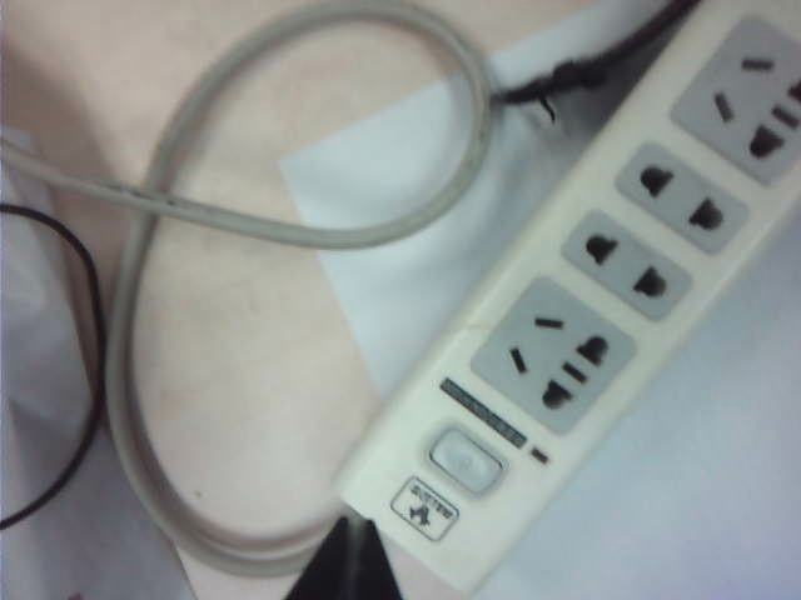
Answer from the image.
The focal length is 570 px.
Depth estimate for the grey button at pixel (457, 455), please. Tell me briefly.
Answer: Maybe 0.166 m.
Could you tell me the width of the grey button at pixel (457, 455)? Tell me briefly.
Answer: roughly 0.012 m
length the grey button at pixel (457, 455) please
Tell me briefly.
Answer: I'd put the grey button at pixel (457, 455) at 0.020 m.
